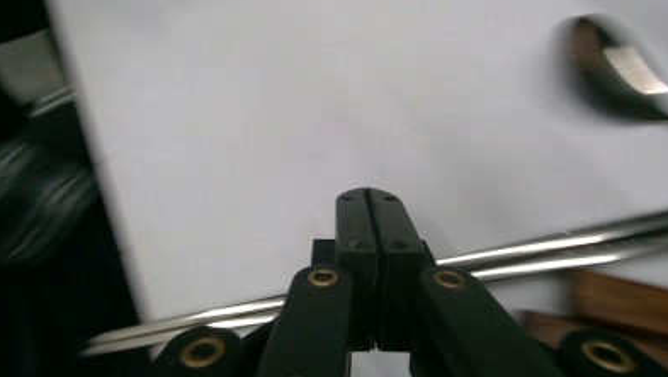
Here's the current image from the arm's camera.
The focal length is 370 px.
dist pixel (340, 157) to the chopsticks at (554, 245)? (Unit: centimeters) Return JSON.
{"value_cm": 8}
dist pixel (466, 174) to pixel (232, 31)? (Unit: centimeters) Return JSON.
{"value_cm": 15}
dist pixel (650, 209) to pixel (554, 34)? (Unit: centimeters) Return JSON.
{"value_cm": 9}
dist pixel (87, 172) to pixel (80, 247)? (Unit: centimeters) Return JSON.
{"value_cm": 6}
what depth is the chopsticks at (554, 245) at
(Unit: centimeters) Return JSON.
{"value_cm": 13}
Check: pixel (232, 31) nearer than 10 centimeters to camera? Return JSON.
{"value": false}
